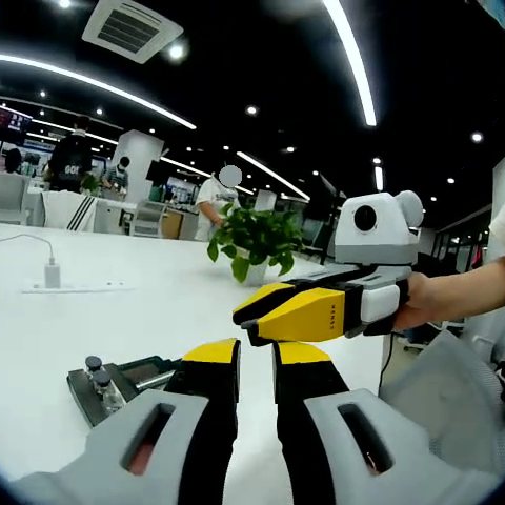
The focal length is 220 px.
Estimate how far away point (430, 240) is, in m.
4.360
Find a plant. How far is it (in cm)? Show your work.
Position in the image: (266, 234)
Opposite edges: (212, 239), (292, 250)
Span in the image = sqrt((292 - 212)^2 + (250 - 239)^2) = 81 px
Real span: about 28.3 cm
Distance from the camera = focal length * real span / span in the image = 220 * 28.3 / 81 = 76.9 cm
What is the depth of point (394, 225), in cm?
15.6
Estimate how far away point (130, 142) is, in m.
4.477
